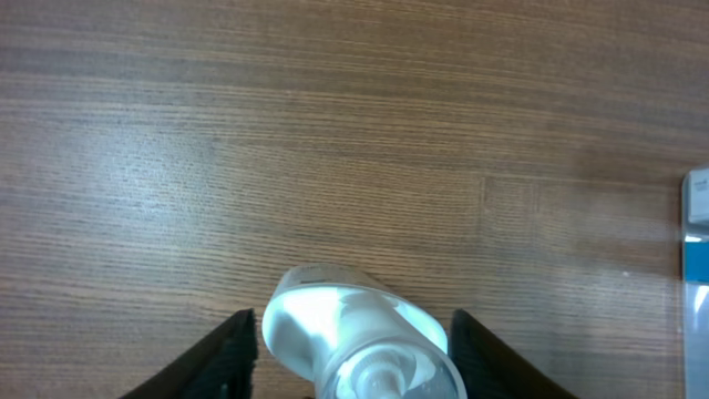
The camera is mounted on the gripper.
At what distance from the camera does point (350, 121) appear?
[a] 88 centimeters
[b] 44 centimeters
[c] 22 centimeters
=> c
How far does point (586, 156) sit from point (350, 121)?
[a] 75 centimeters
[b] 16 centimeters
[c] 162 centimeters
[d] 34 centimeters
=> b
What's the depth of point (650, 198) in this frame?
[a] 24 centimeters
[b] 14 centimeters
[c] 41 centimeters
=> a
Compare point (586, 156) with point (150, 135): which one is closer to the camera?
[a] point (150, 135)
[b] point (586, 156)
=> a
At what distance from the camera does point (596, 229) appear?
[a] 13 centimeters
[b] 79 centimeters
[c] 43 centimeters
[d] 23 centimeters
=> d
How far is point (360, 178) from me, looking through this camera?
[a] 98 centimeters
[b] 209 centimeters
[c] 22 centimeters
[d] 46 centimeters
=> c
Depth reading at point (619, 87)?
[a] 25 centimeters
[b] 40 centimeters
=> a
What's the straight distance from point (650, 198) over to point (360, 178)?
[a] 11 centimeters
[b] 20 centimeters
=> b
